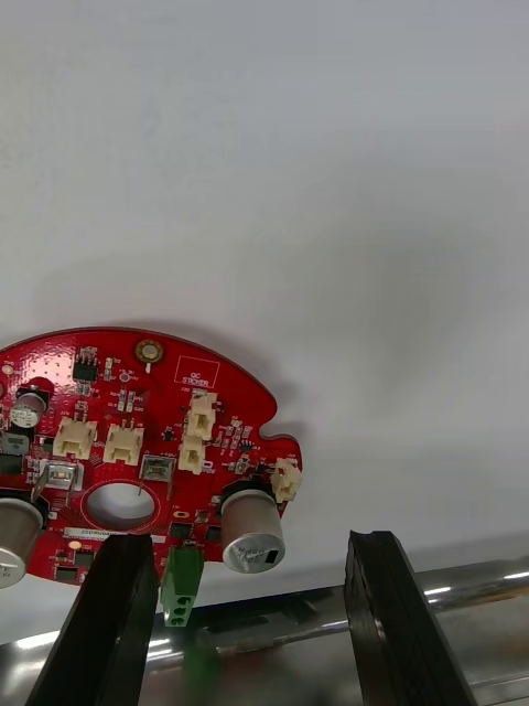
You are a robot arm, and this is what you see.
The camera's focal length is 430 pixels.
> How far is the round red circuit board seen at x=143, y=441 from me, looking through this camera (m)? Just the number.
0.107
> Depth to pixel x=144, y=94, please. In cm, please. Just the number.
9.5
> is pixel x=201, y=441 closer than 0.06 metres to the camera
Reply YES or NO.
NO
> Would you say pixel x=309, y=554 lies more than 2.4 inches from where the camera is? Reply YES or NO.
YES
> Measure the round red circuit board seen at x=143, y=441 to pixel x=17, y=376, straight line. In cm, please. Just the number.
3.3
